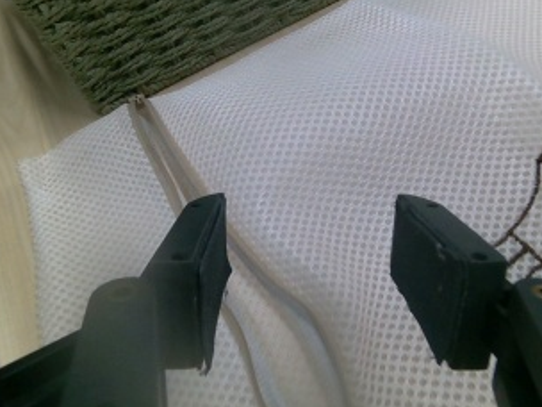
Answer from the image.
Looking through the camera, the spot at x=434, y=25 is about 22 cm away.
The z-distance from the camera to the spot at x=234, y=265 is 17 cm.
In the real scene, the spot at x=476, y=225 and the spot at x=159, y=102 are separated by 18 cm, point to point.
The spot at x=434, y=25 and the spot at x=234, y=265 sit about 18 cm from each other.
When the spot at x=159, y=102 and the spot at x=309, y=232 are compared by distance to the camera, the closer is the spot at x=309, y=232.
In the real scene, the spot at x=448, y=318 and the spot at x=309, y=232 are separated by 10 cm, point to point.
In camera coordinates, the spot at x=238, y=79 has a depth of 23 cm.
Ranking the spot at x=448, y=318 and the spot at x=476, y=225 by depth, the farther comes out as the spot at x=476, y=225.
